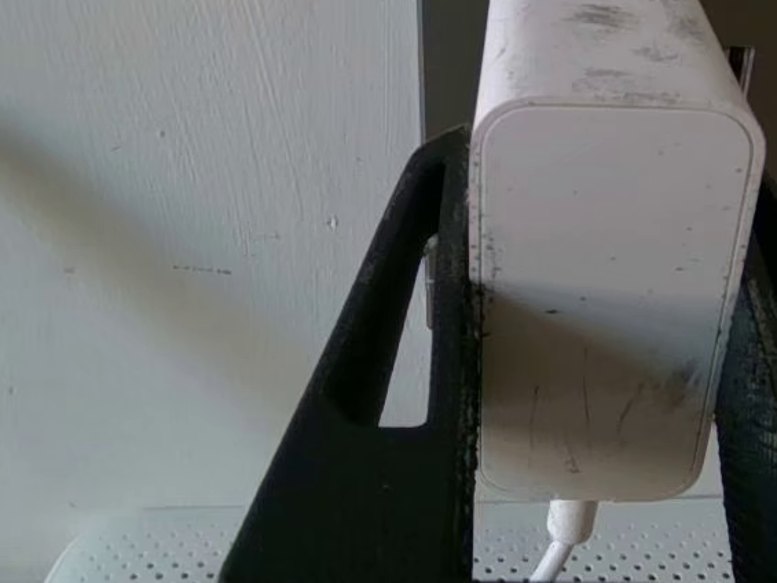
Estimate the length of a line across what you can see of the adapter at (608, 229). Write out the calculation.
Actual span ≈ 3.0 cm
Edge pixels: (471, 224), (748, 236)
Span in pixels = √((748 - 471)² + (236 - 224)²) = 277 px
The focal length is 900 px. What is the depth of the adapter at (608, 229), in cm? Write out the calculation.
Distance = focal length · actual span / span in pixels = 900 · 3.0 / 277 = 9.7 cm
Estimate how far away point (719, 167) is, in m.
0.094
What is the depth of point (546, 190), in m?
0.095
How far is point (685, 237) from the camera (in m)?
0.098
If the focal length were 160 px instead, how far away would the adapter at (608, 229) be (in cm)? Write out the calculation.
Distance = focal length · actual span / span in pixels = 160 · 3.0 / 277 = 1.7 cm
